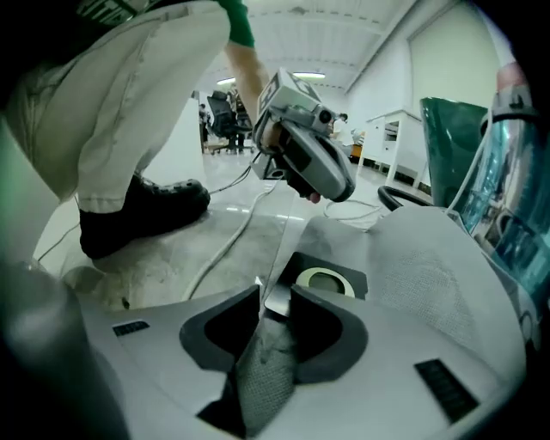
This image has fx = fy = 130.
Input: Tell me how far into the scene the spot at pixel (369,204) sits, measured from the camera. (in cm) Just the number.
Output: 36.3
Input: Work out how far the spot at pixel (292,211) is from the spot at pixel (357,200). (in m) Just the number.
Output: 0.242
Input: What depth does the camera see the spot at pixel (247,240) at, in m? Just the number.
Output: 0.210
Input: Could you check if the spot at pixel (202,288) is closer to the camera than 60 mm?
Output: no
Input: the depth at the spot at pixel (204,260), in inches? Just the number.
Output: 6.6
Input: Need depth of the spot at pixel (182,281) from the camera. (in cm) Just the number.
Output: 13.5
